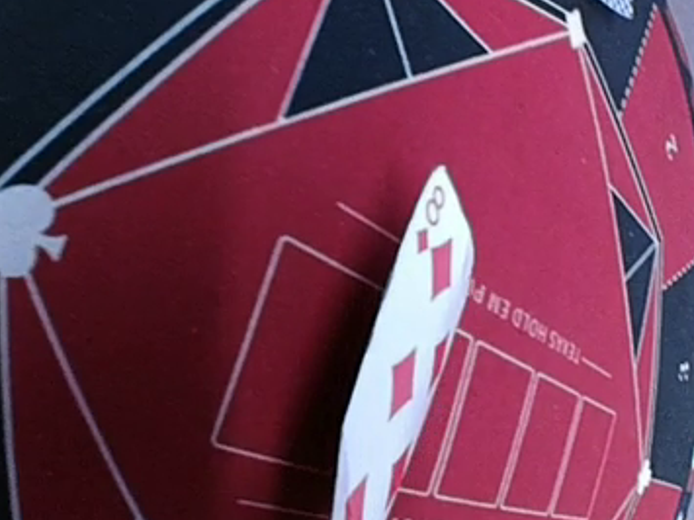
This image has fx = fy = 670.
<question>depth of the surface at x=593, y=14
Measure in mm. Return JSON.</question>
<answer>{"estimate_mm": 235}</answer>
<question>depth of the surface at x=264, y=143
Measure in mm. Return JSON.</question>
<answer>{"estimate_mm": 133}</answer>
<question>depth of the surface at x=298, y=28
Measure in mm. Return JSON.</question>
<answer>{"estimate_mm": 138}</answer>
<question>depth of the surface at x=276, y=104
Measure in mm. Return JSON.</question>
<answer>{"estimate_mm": 134}</answer>
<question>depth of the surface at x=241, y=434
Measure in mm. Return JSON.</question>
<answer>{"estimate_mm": 131}</answer>
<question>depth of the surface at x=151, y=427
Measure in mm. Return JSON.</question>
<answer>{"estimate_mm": 117}</answer>
